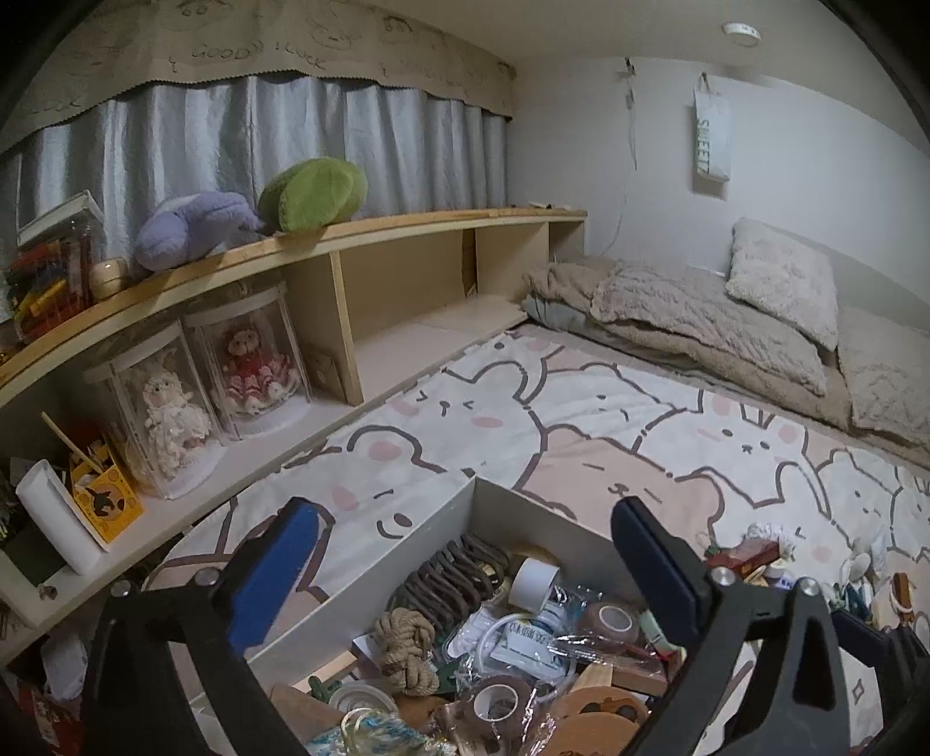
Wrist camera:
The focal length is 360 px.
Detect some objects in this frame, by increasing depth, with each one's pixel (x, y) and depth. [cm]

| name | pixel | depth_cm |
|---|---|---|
| brown tape roll | [614, 621] | 21.4 |
| beige rope bundle | [407, 637] | 21.6 |
| purple plush toy | [183, 230] | 24.1 |
| white tape roll | [533, 582] | 25.0 |
| white storage box | [501, 517] | 31.0 |
| green plush cushion | [315, 193] | 35.7 |
| doll in clear case | [177, 427] | 38.3 |
| white storage box | [247, 354] | 51.0 |

